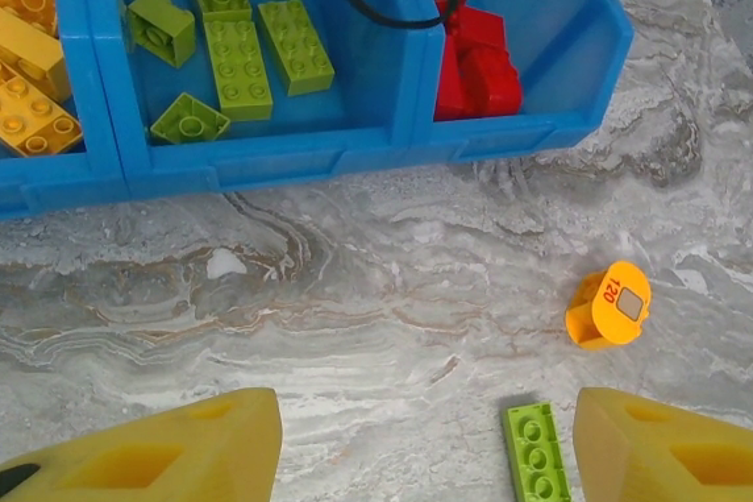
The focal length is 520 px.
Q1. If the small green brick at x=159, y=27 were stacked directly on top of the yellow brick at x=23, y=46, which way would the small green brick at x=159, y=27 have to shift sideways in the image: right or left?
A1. left

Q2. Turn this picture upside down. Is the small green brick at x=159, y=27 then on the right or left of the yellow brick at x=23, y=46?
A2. left

